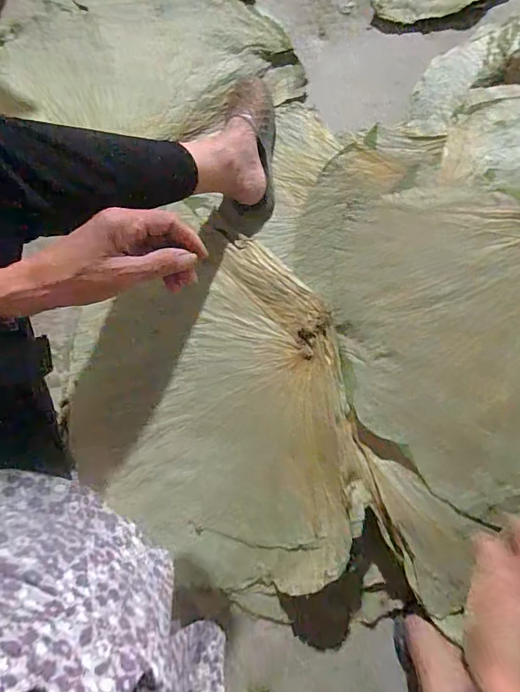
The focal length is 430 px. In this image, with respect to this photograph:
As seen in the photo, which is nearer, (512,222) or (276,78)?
(512,222)

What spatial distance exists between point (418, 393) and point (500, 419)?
8.9 cm

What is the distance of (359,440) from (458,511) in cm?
13.0

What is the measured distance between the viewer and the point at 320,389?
1.898ft

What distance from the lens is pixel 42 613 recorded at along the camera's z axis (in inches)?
11.41

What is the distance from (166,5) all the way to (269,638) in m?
0.98

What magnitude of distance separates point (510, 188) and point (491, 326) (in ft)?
0.54

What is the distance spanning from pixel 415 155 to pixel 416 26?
355 mm

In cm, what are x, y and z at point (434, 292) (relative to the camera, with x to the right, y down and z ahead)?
(20.7, -6.5, 48.7)

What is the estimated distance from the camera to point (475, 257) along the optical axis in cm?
46.2

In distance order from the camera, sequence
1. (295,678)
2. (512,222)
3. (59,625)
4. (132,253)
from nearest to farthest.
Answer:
(59,625) → (132,253) → (512,222) → (295,678)

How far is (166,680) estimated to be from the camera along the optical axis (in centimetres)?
33.4

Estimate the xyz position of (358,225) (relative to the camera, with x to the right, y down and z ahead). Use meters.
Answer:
(0.133, -0.163, 0.545)

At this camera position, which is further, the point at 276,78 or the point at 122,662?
the point at 276,78

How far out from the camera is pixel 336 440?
560mm

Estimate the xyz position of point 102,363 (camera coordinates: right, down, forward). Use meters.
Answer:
(-0.223, 0.014, 0.678)

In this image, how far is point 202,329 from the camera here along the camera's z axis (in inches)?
25.20

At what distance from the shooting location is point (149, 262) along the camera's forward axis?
0.33 m

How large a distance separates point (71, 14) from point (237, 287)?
604 millimetres

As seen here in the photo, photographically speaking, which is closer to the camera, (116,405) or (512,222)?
(512,222)

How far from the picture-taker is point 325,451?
567mm

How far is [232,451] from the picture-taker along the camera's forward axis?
2.019 ft

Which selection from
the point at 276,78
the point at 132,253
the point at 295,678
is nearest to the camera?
the point at 132,253
